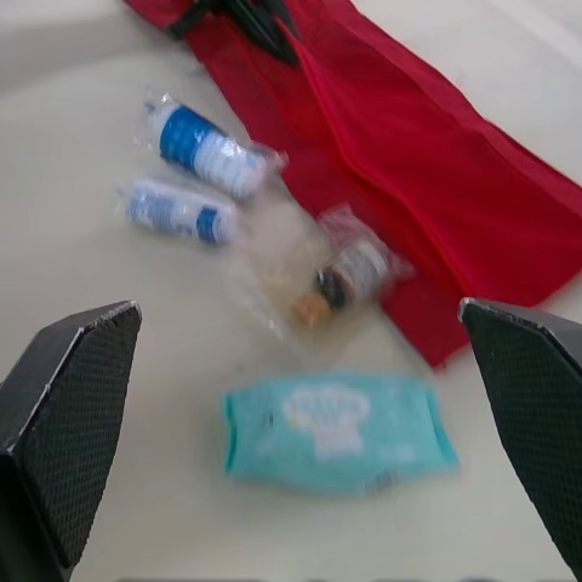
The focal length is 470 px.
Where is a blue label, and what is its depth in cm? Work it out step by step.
Position in the image: (184, 130)
Endpoints: (172, 162), (201, 117)
Span in pixels = sqrt((201 - 172)^2 + (162 - 117)^2) = 54 px
Real span: about 3.5 cm
Depth = focal length * real span / span in pixels = 470 * 3.5 / 54 = 30.5 cm
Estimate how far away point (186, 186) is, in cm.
31.0
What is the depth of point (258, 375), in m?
0.243
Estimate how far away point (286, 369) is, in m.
0.245
